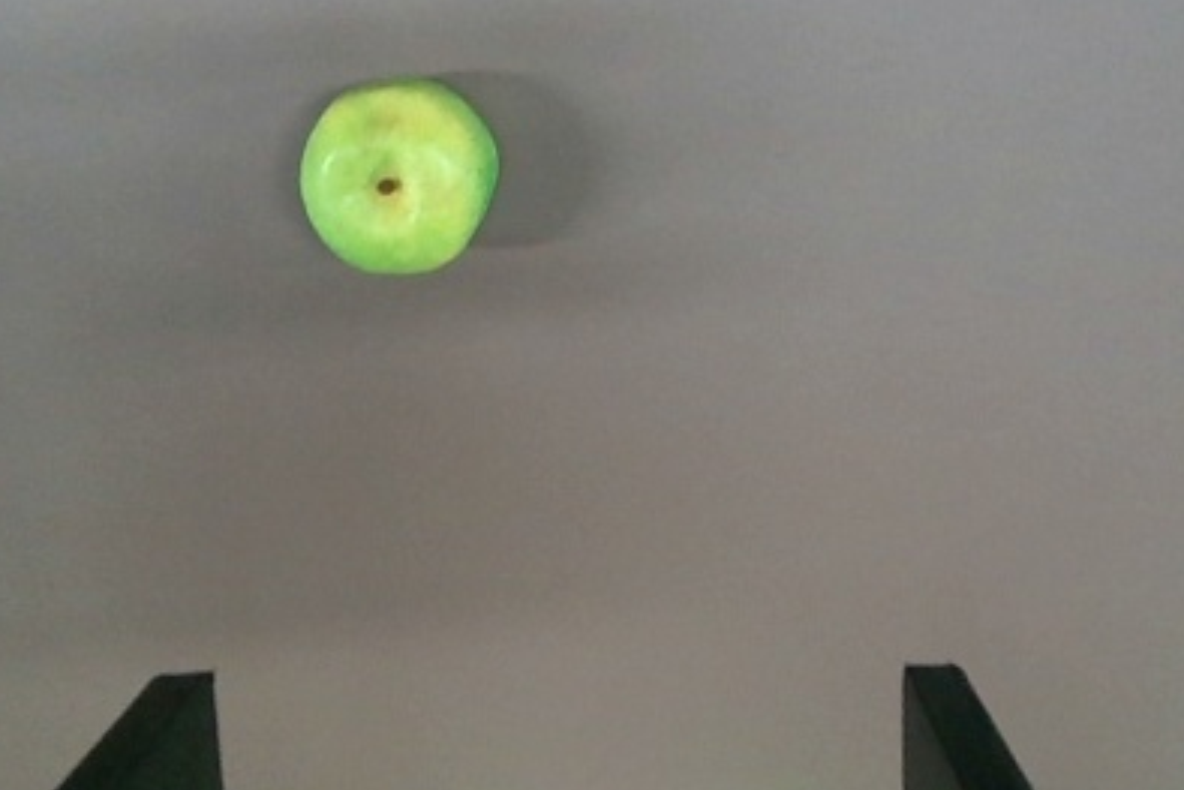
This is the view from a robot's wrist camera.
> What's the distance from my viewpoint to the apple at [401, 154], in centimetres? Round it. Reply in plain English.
In camera coordinates, the apple at [401, 154] has a depth of 46 centimetres.
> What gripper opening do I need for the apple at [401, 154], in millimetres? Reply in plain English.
To grasp the apple at [401, 154], the gripper must open about 77 millimetres.
